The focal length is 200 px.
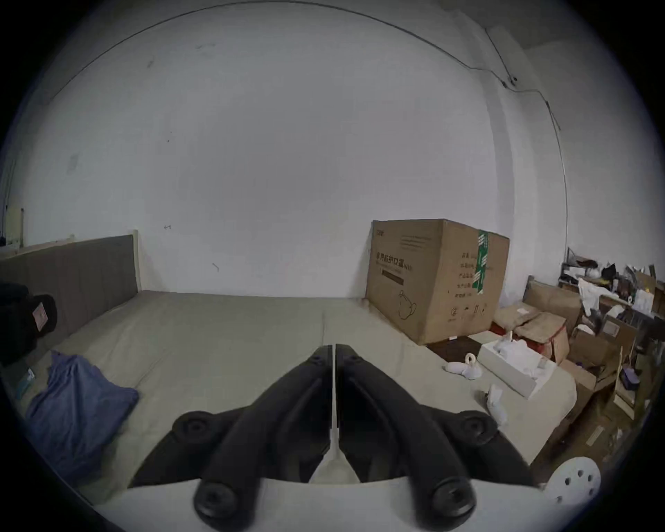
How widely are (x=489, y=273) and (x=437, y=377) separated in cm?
54.9

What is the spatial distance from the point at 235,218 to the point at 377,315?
3.024 feet

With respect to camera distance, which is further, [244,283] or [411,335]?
[244,283]

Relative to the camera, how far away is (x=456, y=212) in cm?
128.7

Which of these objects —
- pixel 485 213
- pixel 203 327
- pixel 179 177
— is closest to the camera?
pixel 203 327

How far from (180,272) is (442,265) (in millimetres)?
1339

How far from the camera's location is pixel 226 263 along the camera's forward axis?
1.015 metres

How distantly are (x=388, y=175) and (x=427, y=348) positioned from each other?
100.7 cm

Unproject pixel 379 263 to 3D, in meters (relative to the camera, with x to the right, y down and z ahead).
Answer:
(0.266, -0.018, 1.085)

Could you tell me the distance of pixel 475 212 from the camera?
1339 mm

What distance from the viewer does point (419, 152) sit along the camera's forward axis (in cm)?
113.2

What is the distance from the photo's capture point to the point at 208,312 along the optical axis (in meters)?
0.784

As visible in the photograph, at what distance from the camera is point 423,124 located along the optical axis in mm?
1094

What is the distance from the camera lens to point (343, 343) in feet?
2.236

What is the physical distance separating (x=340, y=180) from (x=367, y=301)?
0.740 m

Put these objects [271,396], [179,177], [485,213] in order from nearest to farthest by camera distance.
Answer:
1. [271,396]
2. [179,177]
3. [485,213]

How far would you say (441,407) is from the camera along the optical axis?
1.197 feet

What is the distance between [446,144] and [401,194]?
2.121 feet

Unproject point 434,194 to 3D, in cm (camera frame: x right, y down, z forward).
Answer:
(72.7, -51.1, 121.8)

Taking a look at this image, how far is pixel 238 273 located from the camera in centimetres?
104.3

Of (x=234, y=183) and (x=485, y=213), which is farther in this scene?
(x=485, y=213)

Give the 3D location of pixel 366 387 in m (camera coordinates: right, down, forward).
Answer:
(0.014, 0.049, 0.069)

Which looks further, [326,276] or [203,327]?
[326,276]
